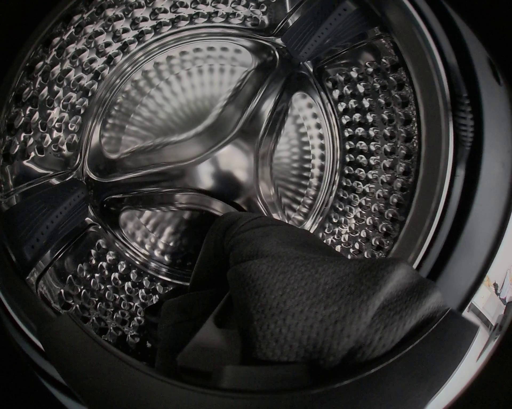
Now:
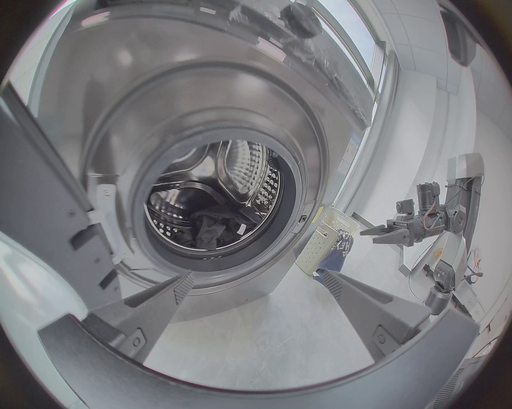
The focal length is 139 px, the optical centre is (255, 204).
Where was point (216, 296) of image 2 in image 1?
out of view
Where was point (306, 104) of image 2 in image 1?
out of view
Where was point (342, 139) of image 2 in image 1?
out of view
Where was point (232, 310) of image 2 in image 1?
out of view
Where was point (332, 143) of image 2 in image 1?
out of view
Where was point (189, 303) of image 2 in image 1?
out of view
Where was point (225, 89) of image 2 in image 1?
out of view
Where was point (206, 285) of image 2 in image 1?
out of view
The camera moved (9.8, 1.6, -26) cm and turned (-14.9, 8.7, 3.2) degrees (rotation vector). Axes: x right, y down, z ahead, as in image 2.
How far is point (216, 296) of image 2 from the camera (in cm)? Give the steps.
Match in image 1: out of view, so can't triangulate
Depth ≈ 34.4 cm
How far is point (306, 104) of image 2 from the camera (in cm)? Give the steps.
Match in image 1: out of view, so can't triangulate
Depth ≈ 17.2 cm
